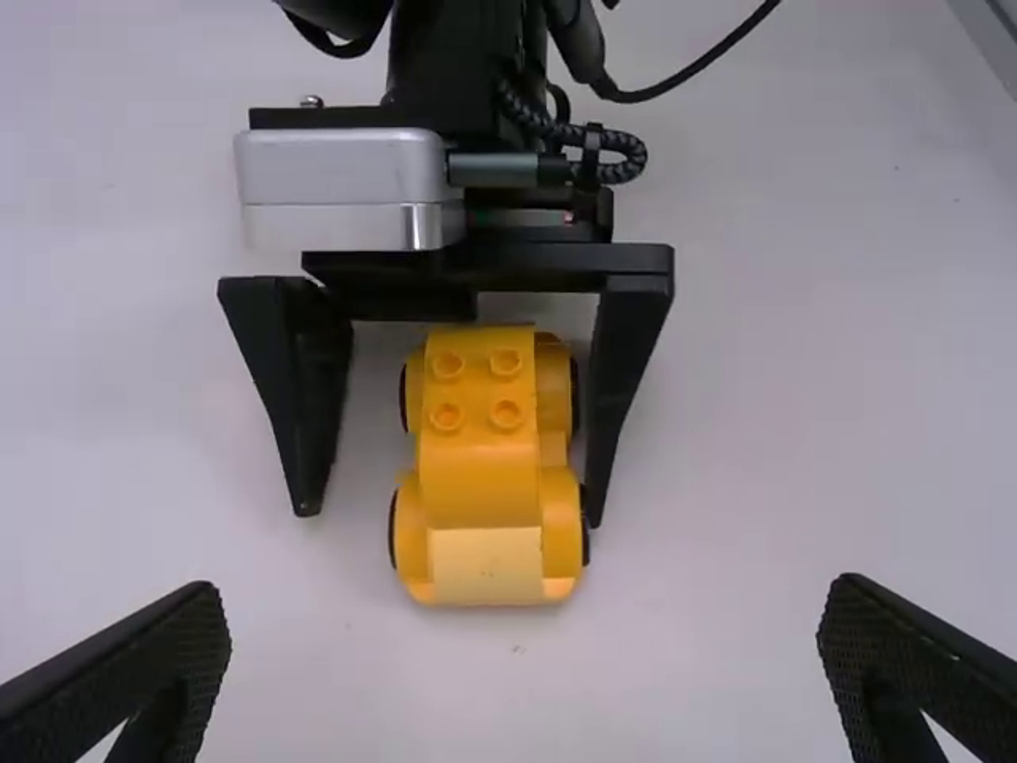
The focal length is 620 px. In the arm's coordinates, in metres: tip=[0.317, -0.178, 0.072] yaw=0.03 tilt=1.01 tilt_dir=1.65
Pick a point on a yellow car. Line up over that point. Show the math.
Yellow car: at (482, 477)
Where the gripper would land: (557, 688)
Gap right in the picture ~ -0.017 m
Gap up in the picture ~ 0.048 m
Picture right, in the arm's axes = (cos(yaw), sin(yaw)) = (cos(0.03), sin(0.03)) = (1.000, 0.030)
Picture up, in the arm's axes = (-sin(yaw), cos(yaw)) = (-0.030, 1.000)
Move = gap right * picture right + gap up * picture up = -0.017 * (1.000, 0.030) + 0.048 * (-0.030, 1.000) = (-0.018, 0.047) m
Target = tip + move = (0.317, -0.178) + (-0.018, 0.047) = (0.299, -0.131) m
Length of the move = sqrt((-0.018)**2 + 0.047**2) = 0.050 m
Lined up to begin with (within 0.02 m)? 0.050 >= 0.02, so no
